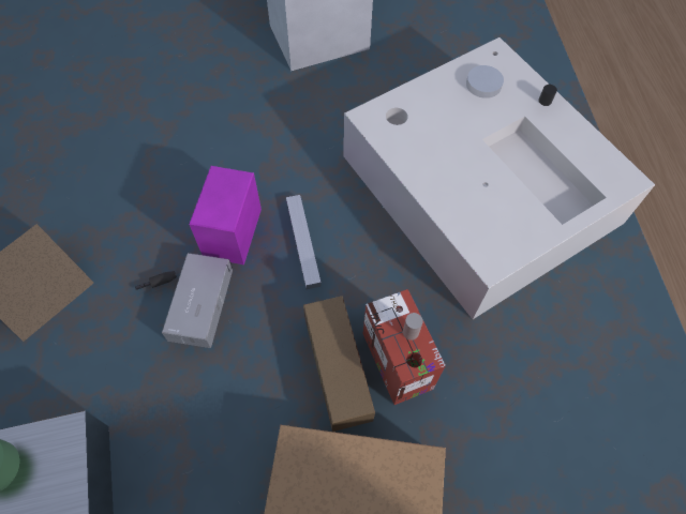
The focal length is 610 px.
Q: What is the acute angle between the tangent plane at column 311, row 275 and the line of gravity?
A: 90 degrees
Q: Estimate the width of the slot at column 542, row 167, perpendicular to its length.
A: 0.05 m
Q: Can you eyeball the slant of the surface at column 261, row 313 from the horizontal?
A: 0 degrees
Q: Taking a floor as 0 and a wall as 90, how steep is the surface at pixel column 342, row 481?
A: 0 degrees
